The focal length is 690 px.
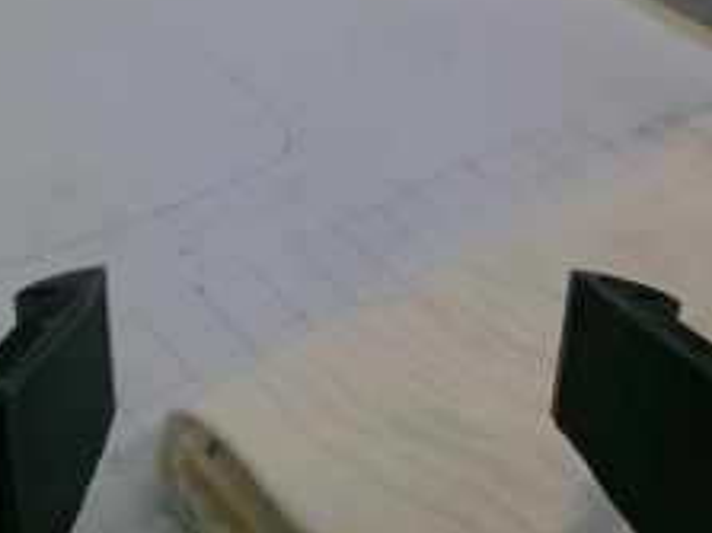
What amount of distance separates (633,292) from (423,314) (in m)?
0.088

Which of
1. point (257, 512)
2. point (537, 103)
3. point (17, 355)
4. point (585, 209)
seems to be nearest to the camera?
point (17, 355)

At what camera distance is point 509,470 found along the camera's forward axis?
15.1 cm

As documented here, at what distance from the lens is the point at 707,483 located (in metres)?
0.075

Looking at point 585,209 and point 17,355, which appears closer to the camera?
point 17,355

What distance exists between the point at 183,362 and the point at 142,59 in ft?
0.493

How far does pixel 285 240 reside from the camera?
0.222 m

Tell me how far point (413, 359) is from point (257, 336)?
0.046 meters

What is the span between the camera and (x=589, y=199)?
9.97 inches

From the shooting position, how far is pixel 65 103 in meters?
0.237

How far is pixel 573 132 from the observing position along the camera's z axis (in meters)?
0.333

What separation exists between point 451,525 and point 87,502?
0.076 meters

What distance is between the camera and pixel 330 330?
0.169 metres

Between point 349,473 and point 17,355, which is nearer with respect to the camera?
point 17,355

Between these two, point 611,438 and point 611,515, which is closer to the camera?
point 611,438

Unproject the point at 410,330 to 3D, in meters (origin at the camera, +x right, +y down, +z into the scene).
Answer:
(0.013, 0.016, 0.178)

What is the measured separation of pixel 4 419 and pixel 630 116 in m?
0.357

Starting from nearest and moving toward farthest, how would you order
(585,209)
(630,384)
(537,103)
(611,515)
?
(630,384), (611,515), (585,209), (537,103)

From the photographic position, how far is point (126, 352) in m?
0.173

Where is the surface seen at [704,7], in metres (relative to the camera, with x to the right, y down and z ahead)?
(1.305, -0.981, 2.817)

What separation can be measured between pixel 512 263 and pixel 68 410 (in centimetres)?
15.6

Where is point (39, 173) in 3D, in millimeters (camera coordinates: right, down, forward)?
(-100, -29, 208)

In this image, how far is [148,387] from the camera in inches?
6.61
